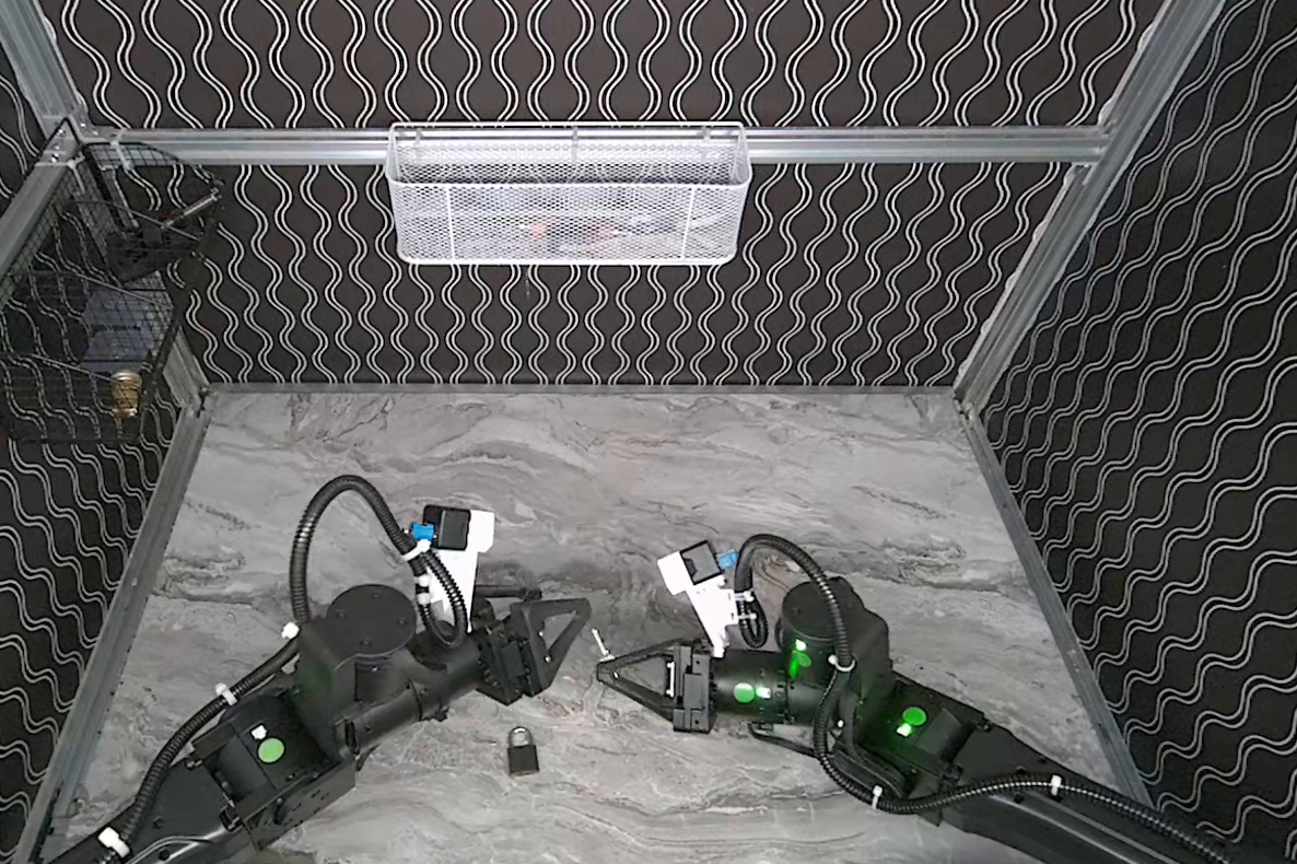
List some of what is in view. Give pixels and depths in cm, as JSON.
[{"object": "brass padlock in basket", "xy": [124, 381], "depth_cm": 82.6}, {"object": "aluminium back horizontal rail", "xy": [1075, 141], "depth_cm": 95.4}]
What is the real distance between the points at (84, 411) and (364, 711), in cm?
65.9
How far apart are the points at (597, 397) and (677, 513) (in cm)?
23.4
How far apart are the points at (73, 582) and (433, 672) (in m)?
0.614
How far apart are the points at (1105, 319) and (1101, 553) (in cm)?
27.7
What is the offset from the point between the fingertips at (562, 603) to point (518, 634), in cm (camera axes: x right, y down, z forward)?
-3.4, 1.2, -7.6
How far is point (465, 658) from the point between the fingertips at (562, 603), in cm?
11.3
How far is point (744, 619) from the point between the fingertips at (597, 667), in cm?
13.0
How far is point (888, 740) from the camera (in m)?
0.569
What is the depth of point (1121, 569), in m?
0.931
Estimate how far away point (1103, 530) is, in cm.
96.3
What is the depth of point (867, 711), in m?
0.586
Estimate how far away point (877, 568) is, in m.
1.035
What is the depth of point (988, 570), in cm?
102.9
